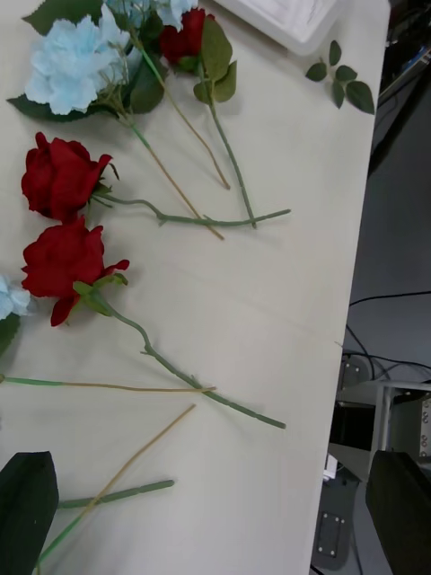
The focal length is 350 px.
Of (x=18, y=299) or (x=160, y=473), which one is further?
(x=160, y=473)

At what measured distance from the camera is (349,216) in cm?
53.9

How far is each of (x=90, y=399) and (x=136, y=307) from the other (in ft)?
0.33

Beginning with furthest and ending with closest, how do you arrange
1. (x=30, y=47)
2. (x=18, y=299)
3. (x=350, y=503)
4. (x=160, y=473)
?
(x=350, y=503) → (x=30, y=47) → (x=160, y=473) → (x=18, y=299)

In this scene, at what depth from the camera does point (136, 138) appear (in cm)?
43.6

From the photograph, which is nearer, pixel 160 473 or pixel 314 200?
pixel 160 473

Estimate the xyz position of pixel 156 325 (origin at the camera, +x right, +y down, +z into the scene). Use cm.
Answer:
(-6.0, 4.0, 37.4)

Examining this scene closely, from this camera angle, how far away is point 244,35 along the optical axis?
1.894 feet

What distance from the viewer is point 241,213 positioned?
0.46 m

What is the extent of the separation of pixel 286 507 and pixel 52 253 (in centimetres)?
34.4

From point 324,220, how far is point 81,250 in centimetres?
35.4

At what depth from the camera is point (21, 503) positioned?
83 millimetres

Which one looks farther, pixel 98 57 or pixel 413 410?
pixel 413 410

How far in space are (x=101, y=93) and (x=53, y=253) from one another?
8.29 inches

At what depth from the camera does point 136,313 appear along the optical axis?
14.58 inches

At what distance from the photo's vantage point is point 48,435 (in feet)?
1.01

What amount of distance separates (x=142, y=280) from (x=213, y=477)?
21.4 centimetres

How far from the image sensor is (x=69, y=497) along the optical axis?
0.30 m

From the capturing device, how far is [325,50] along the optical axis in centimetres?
64.3

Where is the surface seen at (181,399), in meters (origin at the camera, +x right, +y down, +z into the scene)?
(-0.032, 0.115, 0.361)

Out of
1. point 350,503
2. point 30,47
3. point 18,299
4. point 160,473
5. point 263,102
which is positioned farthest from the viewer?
point 350,503

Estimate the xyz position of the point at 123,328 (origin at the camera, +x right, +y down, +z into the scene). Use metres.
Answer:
(-0.092, 0.042, 0.361)

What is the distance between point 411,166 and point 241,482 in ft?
6.80
